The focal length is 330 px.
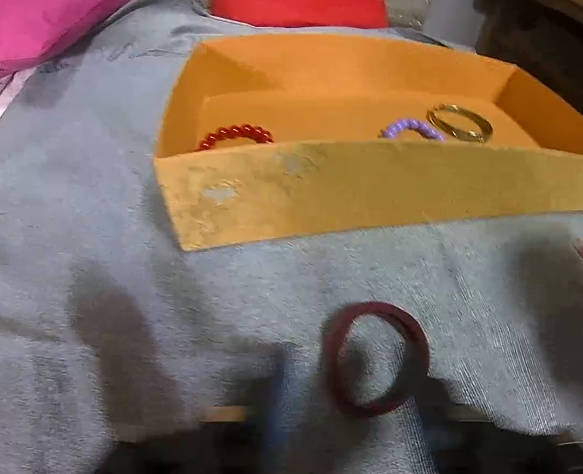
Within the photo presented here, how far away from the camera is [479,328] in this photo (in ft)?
0.482

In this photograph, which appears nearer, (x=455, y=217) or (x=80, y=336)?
(x=80, y=336)

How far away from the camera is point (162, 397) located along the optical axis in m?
0.128

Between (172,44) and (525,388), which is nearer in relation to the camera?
(525,388)

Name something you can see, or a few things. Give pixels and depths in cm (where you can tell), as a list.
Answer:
- gold bangle (460, 123)
- grey cloth (74, 328): 14.7 cm
- dark red ring bracelet (376, 361)
- purple bead bracelet (411, 131)
- orange box (387, 199): 17.1 cm
- pink cushion (31, 31)

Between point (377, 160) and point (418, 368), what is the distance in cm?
9.9

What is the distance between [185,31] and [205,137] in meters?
0.318

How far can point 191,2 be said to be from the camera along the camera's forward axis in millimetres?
467

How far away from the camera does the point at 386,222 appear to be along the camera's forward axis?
18.6 cm

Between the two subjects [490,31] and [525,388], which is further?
[490,31]

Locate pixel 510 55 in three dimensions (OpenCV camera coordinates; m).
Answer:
(0.672, -0.618, 0.783)

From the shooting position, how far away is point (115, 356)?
0.458 ft

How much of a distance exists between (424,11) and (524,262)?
0.944m

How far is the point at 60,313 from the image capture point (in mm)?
153

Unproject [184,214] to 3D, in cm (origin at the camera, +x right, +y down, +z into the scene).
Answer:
(-5.3, -1.2, 15.7)

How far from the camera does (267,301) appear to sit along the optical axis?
16.1 cm

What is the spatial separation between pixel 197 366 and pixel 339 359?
6.5 cm

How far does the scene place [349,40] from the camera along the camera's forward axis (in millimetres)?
277
